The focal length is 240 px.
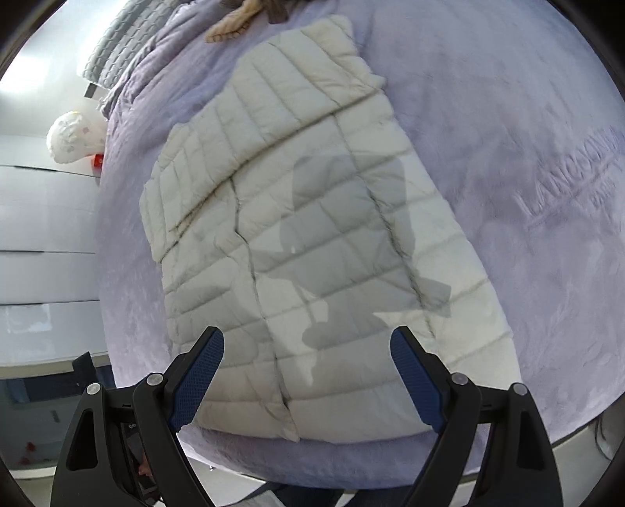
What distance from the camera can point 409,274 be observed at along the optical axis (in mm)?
172

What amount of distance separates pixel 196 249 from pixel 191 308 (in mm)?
83

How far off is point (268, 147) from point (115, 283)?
0.681 meters

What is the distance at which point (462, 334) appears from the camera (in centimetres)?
14.3

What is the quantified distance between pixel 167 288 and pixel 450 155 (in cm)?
43.1

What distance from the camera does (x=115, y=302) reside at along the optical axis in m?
0.588

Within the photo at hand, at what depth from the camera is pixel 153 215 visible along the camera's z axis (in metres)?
0.385

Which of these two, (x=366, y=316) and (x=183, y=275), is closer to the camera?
(x=366, y=316)

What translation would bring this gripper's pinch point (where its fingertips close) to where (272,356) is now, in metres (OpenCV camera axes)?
(-0.035, 0.054, 0.096)

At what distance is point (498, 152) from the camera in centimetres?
14.6

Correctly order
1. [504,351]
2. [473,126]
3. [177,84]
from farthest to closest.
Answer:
[177,84], [473,126], [504,351]

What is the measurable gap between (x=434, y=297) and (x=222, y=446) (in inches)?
14.79

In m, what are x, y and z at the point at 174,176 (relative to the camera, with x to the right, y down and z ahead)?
(-0.233, -0.157, 0.355)

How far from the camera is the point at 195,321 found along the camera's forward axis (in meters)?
0.298

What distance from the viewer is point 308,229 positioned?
218mm

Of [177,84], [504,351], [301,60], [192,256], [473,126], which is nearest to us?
[504,351]

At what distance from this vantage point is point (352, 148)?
19.6 centimetres

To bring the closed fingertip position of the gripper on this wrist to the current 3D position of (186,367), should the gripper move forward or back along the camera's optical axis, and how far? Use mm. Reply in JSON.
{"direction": "back", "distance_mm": 49}

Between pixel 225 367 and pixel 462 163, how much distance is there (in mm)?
331

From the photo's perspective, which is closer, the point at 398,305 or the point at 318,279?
the point at 398,305

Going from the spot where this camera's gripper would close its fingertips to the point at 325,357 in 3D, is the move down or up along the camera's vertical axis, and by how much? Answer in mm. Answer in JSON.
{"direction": "down", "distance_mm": 43}

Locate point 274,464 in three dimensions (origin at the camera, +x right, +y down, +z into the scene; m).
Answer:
(-0.042, 0.263, 0.233)

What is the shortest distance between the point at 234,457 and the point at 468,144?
50.7 cm

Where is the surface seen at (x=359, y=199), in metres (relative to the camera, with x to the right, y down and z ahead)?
(0.045, -0.056, 0.195)

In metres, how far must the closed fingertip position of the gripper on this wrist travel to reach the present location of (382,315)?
0.075

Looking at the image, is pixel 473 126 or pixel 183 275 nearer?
pixel 473 126

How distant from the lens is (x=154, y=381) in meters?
0.068
